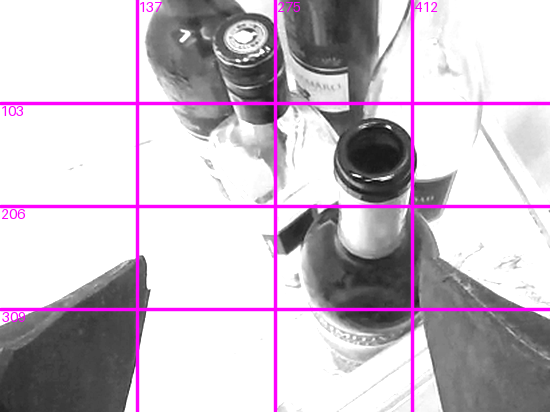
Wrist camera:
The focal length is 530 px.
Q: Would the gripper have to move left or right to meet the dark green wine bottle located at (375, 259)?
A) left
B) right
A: B
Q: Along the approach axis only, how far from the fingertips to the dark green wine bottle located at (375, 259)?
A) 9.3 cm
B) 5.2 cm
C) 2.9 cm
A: B
